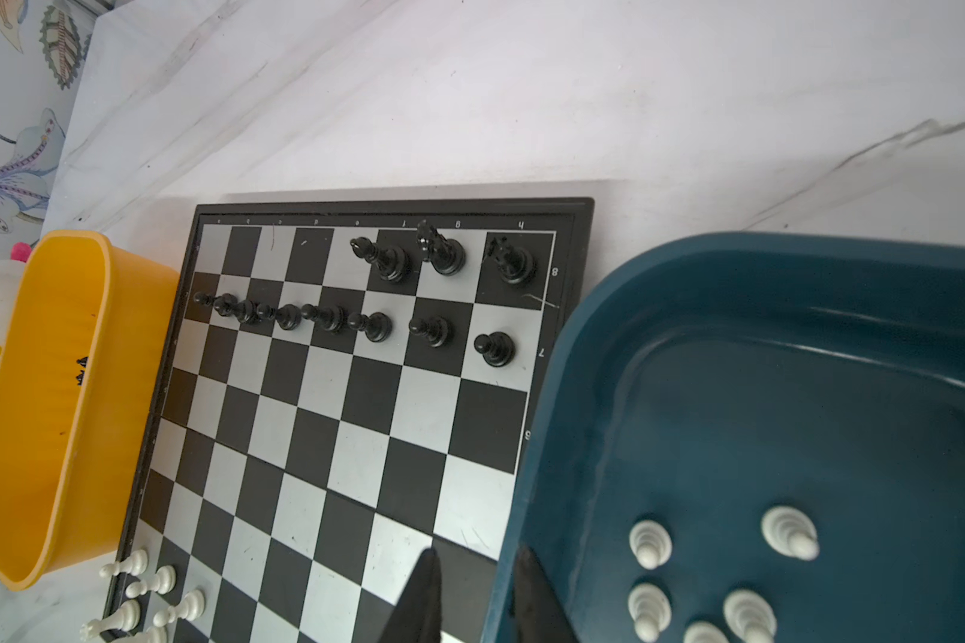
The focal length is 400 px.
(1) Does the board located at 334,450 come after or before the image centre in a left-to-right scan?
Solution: before
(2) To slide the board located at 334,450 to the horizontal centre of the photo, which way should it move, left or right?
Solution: right
